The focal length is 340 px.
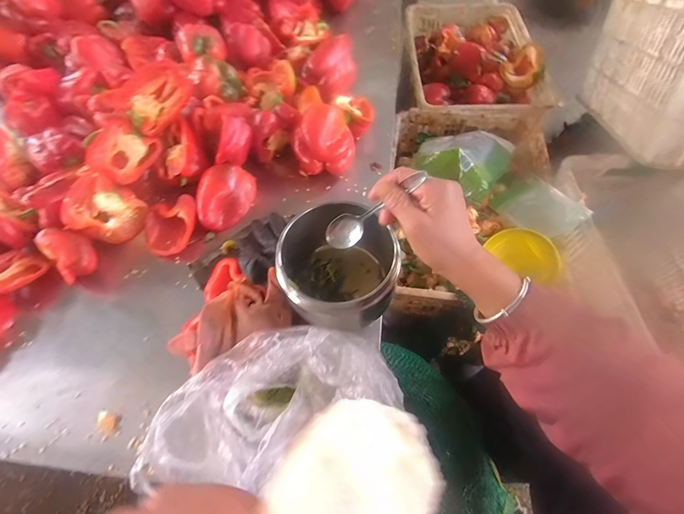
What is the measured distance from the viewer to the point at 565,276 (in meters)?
0.640

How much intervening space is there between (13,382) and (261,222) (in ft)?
1.342

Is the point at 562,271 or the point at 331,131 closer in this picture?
the point at 331,131

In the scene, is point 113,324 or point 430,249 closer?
point 430,249

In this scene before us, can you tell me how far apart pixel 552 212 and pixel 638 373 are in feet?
1.603

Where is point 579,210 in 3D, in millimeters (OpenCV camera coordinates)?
(462, -90, 653)

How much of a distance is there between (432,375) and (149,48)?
897 mm

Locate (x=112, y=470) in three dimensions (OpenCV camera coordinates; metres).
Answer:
(-0.285, 0.263, 0.416)

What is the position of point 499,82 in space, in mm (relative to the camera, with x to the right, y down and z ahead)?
(442, -487, 941)

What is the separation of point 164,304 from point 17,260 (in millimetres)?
251

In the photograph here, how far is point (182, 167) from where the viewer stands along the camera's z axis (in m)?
0.571

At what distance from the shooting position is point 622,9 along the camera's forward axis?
797mm

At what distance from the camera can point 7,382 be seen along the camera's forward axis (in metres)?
0.468

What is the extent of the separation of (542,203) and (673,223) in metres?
0.372

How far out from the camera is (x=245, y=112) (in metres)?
0.614

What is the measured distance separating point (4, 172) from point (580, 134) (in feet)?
4.687

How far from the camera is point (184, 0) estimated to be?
747 millimetres

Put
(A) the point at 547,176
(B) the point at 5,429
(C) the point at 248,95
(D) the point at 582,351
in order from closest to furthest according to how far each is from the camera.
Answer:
1. (D) the point at 582,351
2. (B) the point at 5,429
3. (C) the point at 248,95
4. (A) the point at 547,176

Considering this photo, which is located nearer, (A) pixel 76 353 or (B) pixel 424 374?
(A) pixel 76 353

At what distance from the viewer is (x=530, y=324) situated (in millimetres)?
314

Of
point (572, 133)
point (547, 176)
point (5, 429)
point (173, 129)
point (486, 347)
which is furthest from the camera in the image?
point (572, 133)

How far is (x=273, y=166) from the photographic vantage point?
25.92 inches

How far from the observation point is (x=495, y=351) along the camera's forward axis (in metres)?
0.358
